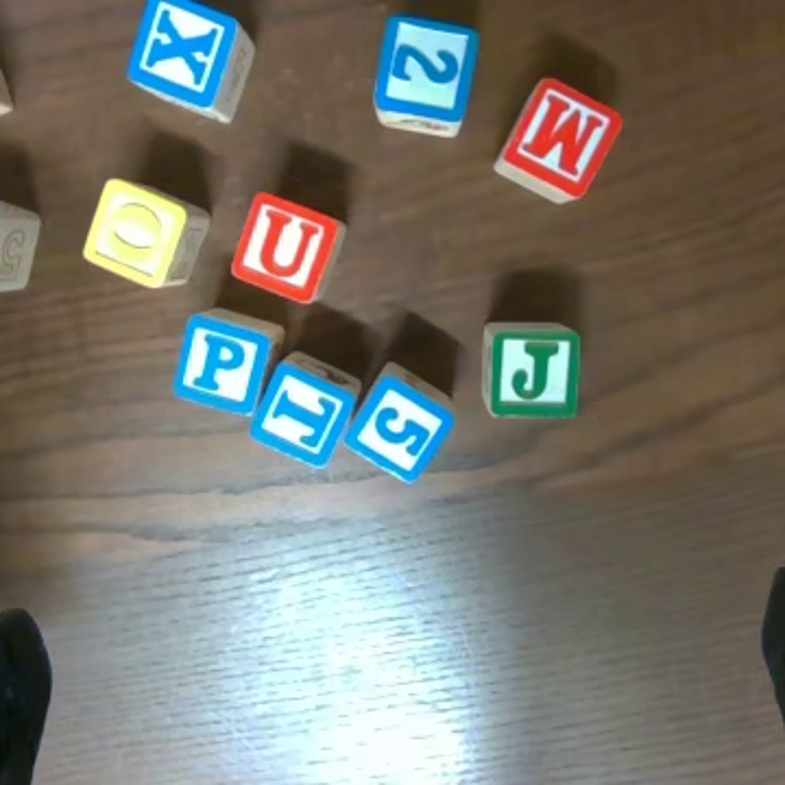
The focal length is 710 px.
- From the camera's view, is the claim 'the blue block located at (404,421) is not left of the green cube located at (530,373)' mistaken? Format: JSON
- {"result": "yes"}
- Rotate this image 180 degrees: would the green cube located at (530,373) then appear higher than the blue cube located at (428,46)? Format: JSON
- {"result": "yes"}
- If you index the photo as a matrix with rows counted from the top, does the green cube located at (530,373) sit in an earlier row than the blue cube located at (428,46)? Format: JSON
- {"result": "no"}
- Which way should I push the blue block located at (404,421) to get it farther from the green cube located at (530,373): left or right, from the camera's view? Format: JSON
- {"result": "left"}
